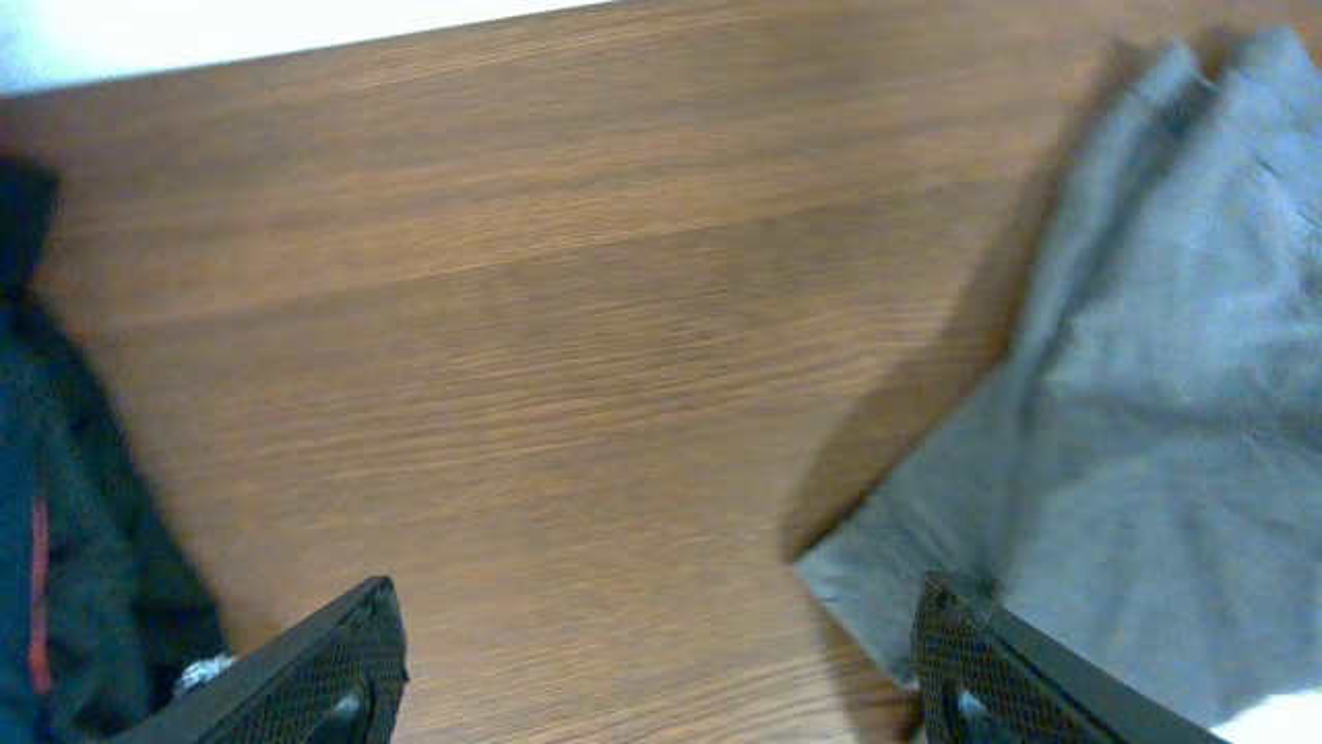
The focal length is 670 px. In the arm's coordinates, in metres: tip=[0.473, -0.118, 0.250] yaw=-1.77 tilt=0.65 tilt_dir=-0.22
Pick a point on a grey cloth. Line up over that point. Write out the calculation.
Grey cloth: pixel (1112, 486)
Where the gripper would land: (651, 533)
Gap right in the picture ≈ 0.206 m
Gap up in the picture ≈ 0.023 m
Picture right, in the arm's axes = (cos(yaw), sin(yaw)) = (cos(-1.77), sin(-1.77)) = (-0.198, -0.980)
Picture up, in the arm's axes = (-sin(yaw), cos(yaw)) = (0.980, -0.198)
Move = gap right * picture right + gap up * picture up = 0.206 * (-0.198, -0.980) + 0.023 * (0.980, -0.198) = (-0.018, -0.206) m
New position = tip + move = (0.473, -0.118) + (-0.018, -0.206) = (0.455, -0.324) m
Length of the move = sqrt((-0.018)^2 + (-0.206)^2) = 0.207 m
Lined up already (within 0.02 m)? 0.207 >= 0.02, so no
